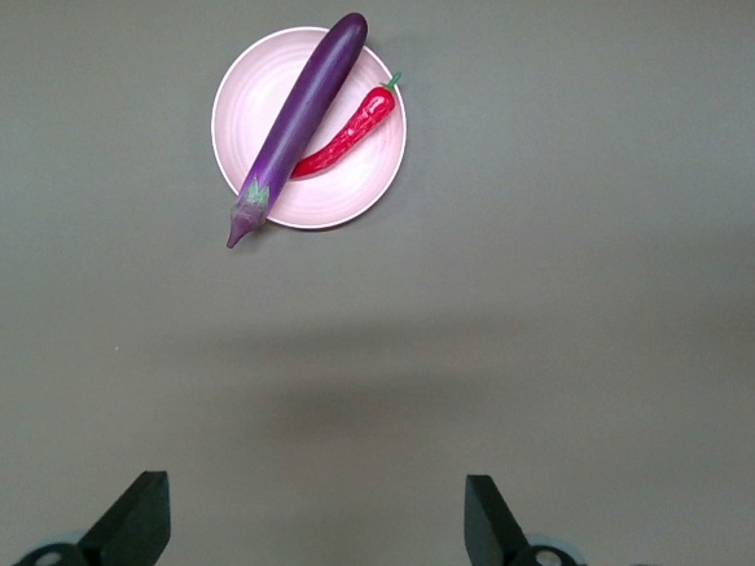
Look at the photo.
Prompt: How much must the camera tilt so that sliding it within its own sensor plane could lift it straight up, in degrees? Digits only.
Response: 82

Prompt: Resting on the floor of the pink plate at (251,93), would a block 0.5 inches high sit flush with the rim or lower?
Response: yes

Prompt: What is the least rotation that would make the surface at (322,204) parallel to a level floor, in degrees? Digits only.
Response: 20

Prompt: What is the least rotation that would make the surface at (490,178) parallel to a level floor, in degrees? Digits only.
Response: 0

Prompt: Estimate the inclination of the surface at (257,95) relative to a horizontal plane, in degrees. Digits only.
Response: 13

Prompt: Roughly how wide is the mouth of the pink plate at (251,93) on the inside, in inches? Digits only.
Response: 7.4

